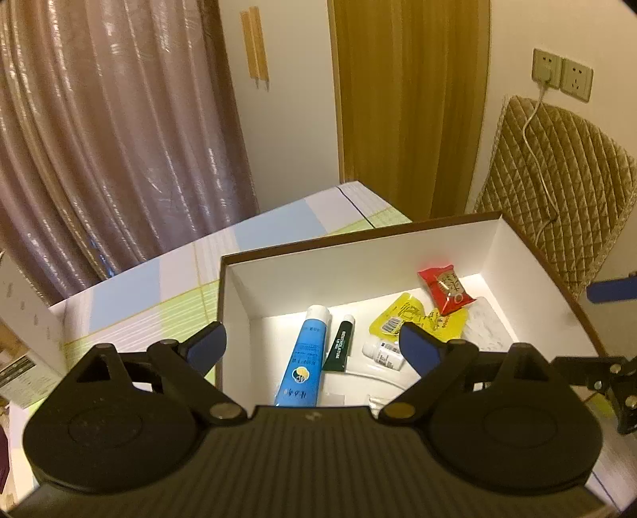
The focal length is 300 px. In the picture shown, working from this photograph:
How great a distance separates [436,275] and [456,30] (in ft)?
1.934

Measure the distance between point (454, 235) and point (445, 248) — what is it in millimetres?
21

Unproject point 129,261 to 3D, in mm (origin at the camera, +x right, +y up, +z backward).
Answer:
(-937, -43, -1304)

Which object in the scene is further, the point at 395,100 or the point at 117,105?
the point at 117,105

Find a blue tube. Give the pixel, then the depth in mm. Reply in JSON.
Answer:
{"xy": [305, 355], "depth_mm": 307}

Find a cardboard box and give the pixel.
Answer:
(24, 326)

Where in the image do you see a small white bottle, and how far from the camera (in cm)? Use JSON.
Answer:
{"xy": [385, 352], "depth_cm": 29.9}

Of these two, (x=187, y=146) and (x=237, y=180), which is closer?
(x=187, y=146)

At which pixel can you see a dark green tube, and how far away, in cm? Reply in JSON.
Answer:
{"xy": [340, 344], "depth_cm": 32.0}

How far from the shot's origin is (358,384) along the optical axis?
30.1 centimetres

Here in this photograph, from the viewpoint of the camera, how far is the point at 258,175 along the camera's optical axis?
1249 millimetres

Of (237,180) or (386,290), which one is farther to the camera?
(237,180)

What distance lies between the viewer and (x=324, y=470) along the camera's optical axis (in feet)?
0.141

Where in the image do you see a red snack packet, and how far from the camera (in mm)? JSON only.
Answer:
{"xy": [447, 287], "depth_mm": 322}

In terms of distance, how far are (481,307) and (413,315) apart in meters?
0.089

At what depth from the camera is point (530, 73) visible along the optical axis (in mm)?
491

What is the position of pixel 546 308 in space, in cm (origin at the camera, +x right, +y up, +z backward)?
(25.8, -6.1, -25.0)

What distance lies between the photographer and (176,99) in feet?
3.323

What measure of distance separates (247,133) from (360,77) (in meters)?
0.750

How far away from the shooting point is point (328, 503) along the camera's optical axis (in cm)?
3.6

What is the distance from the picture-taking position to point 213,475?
4.0cm

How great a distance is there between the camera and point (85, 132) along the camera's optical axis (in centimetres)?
86.7

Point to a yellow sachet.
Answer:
(414, 318)
